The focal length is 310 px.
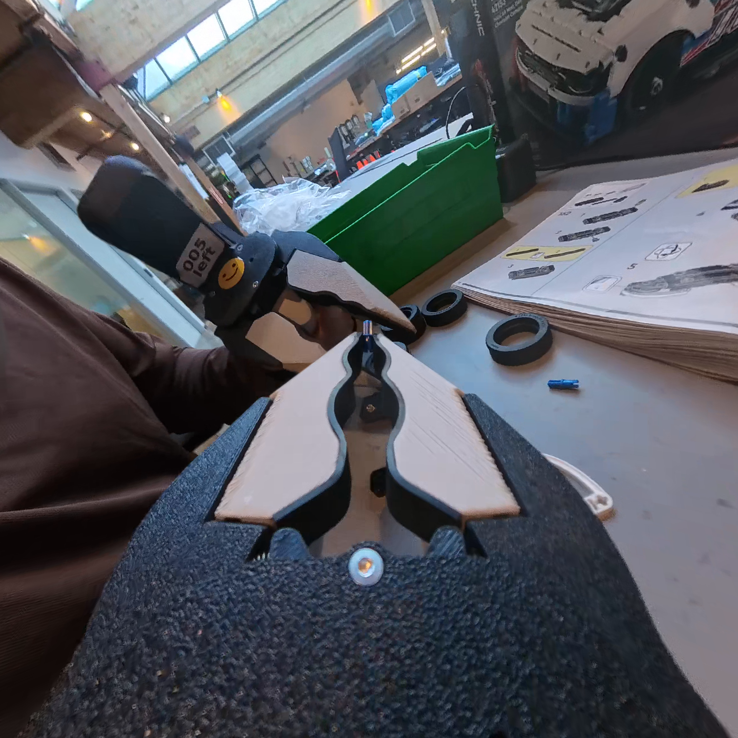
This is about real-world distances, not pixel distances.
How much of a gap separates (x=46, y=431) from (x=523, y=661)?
1.022ft

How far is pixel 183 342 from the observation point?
4.232 metres

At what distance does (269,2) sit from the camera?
4988 millimetres

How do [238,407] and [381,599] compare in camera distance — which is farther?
[238,407]

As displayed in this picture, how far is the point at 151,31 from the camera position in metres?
3.644

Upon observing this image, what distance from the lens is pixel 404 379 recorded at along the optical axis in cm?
10.4

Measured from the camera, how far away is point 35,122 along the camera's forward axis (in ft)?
11.626

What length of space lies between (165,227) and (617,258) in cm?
29.0

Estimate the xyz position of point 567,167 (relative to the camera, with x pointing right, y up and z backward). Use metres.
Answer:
(0.265, 0.269, -0.413)

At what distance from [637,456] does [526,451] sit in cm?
10.8

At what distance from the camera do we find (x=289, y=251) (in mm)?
212

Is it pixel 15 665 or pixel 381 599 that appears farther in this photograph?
pixel 15 665

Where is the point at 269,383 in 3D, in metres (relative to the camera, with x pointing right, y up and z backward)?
(-0.101, -0.015, -0.313)

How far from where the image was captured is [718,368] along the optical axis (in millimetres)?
145

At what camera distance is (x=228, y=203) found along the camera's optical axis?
4.873 m

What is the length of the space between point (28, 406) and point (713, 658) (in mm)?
378

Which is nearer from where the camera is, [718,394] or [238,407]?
[718,394]

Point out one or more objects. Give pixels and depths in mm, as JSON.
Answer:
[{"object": "booklet", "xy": [619, 279], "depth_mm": 194}, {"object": "green bin", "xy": [419, 223], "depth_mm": 373}]
